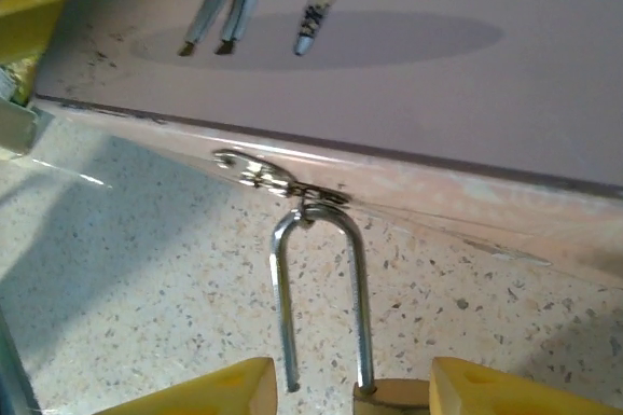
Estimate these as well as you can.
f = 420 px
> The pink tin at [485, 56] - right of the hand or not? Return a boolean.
True
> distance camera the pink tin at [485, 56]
About 0.057 meters.
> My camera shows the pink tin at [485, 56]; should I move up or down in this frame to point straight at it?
Up.
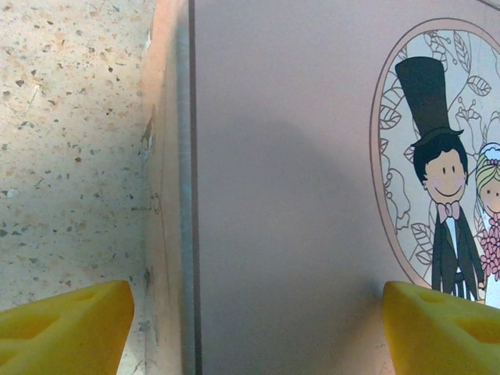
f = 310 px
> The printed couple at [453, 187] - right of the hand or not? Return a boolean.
True
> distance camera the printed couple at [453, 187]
About 0.121 meters.
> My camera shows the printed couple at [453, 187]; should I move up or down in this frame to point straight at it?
Up.
